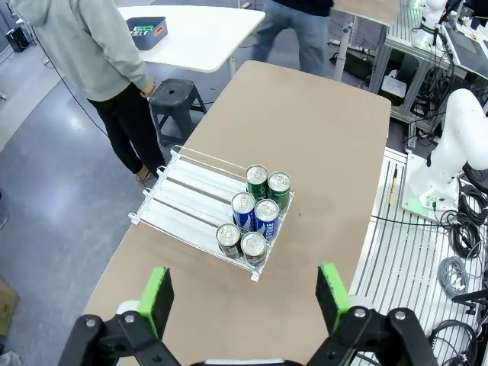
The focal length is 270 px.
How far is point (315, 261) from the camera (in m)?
0.645
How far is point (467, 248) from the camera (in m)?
0.722
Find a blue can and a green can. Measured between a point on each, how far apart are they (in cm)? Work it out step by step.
Blue can: pixel (242, 202), depth ≈ 57.9 cm
Green can: pixel (278, 181), depth ≈ 59.8 cm
Offset across the image ≈ 9.0 cm
Depth offset = 59.8 - 57.9 = 1.9 cm
Distance = sqrt(offset across the image^2 + depth offset^2) = sqrt(9.0^2 + 1.9^2) = 9.2 cm
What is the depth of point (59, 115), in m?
2.314
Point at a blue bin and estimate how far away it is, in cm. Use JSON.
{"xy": [145, 42], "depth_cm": 113.7}
